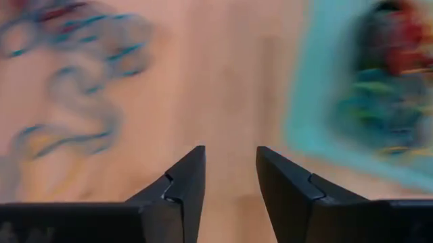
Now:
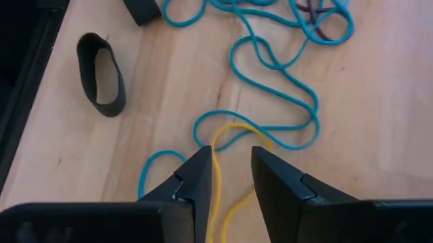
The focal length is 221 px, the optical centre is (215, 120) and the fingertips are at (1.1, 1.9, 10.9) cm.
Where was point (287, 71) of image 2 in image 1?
[97, 95]
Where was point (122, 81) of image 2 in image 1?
out of view
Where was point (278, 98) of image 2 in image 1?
[85, 115]
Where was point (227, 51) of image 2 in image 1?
[48, 78]
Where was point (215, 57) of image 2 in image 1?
[39, 82]
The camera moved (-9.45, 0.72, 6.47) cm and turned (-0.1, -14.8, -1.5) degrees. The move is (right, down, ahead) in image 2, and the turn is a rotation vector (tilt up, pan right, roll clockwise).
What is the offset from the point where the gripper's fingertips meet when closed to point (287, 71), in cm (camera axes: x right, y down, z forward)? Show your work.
Same point in image 1: (97, 95)
Lens distortion: small
Corrected for the turn = (97, 95) rotated by (0.1, 14.8, 1.5) degrees = (163, 95)
Disparity in x = 163 - 287 = -124 px
Pixels from centre = 163 - 215 = -52 px
Depth = (focal length × move right - pixels from centre × move ahead) / disparity = (221 × (-9.45) - (-52) × 6.47) / (-124) = (-2088.45 - (-336.44)) / (-124) = -1752.01 / (-124) = 14.1 cm
Right of the camera = (x - centre x) × depth / focal length = (287 - 215) × 14.1 / 221 = 4.6 cm
Down from the camera = (y - centre y) × depth / focal length = (71 - 120) × 14.1 / 221 = -3.1 cm
From the fingertips = (right, down, depth) - fingertips = (4.6, -3.1, 14.1) - (1.1, 1.9, 10.9) = (3.5, -5.0, 3.2) cm
Between the fingers? no
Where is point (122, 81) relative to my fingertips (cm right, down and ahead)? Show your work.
Same point in image 1: out of view, so can't triangulate
Depth ≈ 14.9 cm
Right of the camera = (x - centre x) × depth / focal length = (122 - 215) × 14.9 / 221 = -6.3 cm
Down from the camera = (y - centre y) × depth / focal length = (81 - 120) × 14.9 / 221 = -2.6 cm
From the fingertips = (right, down, depth) - fingertips = (-6.3, -2.6, 14.9) - (1.1, 1.9, 10.9) = (-7.4, -4.5, 4.0) cm
Between the fingers? no
